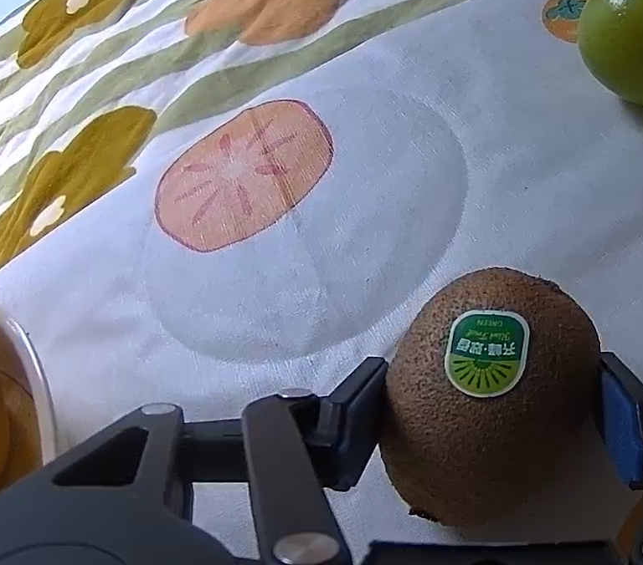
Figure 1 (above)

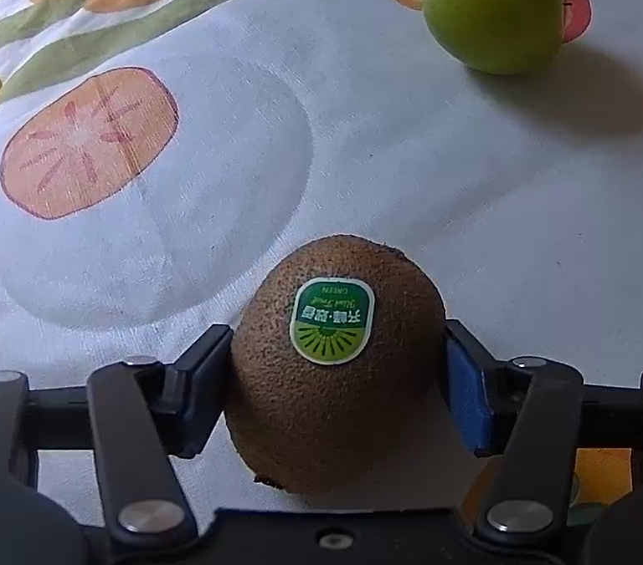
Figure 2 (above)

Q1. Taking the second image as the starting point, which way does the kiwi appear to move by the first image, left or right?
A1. right

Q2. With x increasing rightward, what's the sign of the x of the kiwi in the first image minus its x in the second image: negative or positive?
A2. positive

